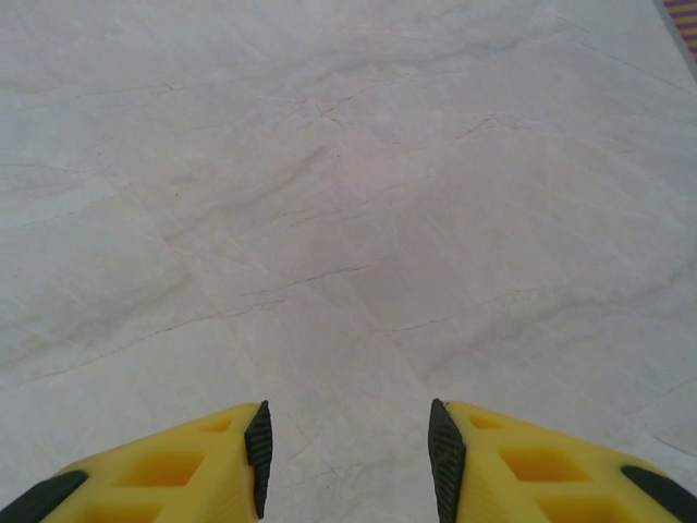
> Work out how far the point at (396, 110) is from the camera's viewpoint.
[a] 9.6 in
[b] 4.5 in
[a]
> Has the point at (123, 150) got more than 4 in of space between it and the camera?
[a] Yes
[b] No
[a]
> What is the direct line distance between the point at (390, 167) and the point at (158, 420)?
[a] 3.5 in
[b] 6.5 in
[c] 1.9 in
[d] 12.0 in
[b]
